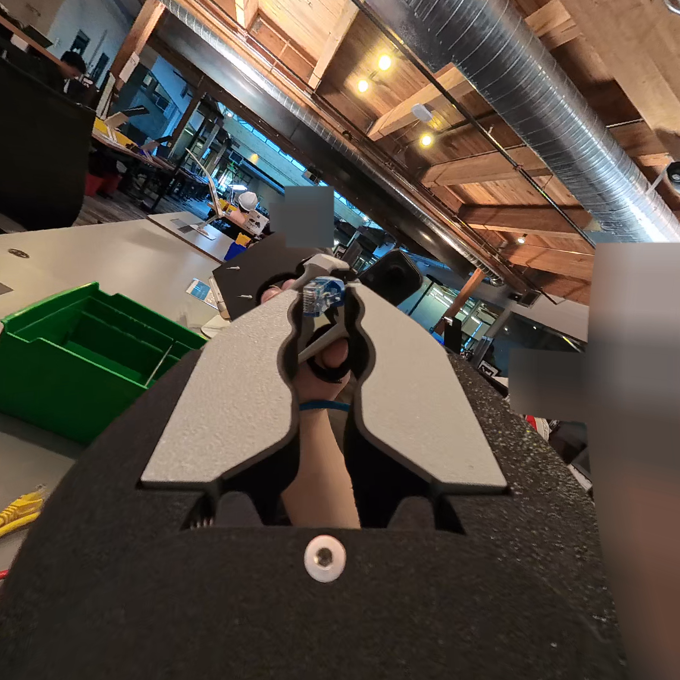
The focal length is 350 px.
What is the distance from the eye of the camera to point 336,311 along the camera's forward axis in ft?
0.754

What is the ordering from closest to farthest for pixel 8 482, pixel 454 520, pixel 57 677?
pixel 57 677 < pixel 454 520 < pixel 8 482

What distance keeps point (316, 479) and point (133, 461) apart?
13.89 inches

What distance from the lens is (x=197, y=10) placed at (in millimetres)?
4312

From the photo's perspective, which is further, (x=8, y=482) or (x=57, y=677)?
(x=8, y=482)

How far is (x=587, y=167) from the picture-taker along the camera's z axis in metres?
2.515

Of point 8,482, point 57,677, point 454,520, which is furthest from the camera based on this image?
point 8,482

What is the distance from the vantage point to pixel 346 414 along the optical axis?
1.128m

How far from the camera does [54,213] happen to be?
1252mm

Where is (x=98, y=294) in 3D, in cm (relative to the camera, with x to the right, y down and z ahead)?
(-36.8, -7.1, 51.0)

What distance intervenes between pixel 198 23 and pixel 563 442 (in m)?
6.302

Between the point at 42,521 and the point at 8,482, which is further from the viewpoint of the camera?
the point at 8,482

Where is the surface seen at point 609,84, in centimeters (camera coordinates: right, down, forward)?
(212.8, -203.3, 267.4)

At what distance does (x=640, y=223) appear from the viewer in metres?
2.788

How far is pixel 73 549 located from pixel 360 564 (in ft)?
0.143

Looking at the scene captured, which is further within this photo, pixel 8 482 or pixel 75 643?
pixel 8 482

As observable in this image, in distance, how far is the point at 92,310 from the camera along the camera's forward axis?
1.690 ft

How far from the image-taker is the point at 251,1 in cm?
417.1

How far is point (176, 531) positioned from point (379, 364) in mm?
55

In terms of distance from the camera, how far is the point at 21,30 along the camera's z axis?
1727mm

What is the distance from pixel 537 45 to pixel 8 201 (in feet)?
9.245

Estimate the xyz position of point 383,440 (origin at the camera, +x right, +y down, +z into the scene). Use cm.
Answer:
(0.9, 2.0, 7.2)
